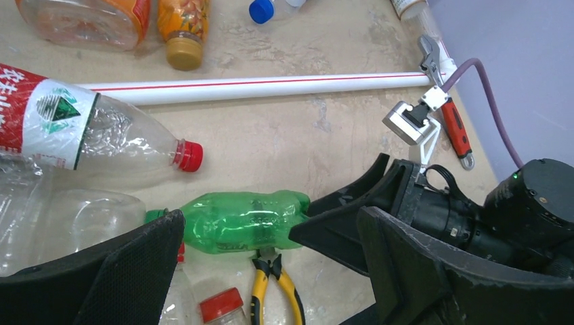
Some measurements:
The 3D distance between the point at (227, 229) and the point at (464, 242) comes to 8.3 inches.
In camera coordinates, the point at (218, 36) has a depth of 15.4 inches.
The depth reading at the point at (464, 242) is 9.9 inches.
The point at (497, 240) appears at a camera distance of 9.8 inches.
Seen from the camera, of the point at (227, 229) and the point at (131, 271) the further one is the point at (227, 229).
